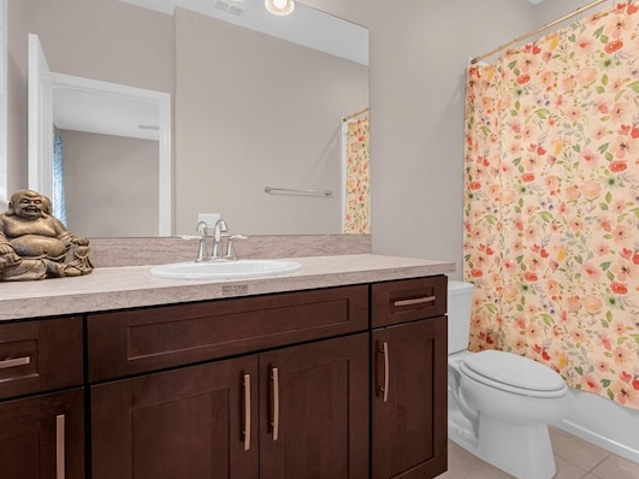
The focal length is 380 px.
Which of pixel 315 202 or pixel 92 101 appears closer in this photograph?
pixel 92 101

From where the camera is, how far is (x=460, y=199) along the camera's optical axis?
226 cm

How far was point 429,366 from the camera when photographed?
55.5 inches

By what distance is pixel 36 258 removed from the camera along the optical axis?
1096 mm

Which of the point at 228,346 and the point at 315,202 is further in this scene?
the point at 315,202

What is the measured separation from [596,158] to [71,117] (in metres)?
2.18

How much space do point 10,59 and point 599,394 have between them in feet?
8.86

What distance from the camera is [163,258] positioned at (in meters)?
1.50

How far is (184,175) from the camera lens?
60.8 inches

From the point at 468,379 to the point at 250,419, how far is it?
3.50 ft

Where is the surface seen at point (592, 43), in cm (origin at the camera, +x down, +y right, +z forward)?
(-92, 128, 166)

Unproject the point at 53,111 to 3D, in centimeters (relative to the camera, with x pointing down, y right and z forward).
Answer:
(-44, -90, 134)

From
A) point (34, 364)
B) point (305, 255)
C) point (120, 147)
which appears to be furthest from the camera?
point (305, 255)

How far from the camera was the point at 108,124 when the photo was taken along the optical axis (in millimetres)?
1409

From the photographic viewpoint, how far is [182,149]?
5.04 feet

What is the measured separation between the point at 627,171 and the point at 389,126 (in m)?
1.11

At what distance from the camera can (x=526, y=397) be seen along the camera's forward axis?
4.78 feet

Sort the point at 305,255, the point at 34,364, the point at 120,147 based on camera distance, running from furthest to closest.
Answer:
the point at 305,255 → the point at 120,147 → the point at 34,364

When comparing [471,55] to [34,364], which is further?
[471,55]

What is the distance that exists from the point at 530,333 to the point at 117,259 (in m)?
2.01

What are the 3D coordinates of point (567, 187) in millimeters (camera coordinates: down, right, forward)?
(-262, 1240, 1790)

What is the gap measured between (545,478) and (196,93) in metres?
2.16

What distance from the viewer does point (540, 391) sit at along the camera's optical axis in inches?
56.7
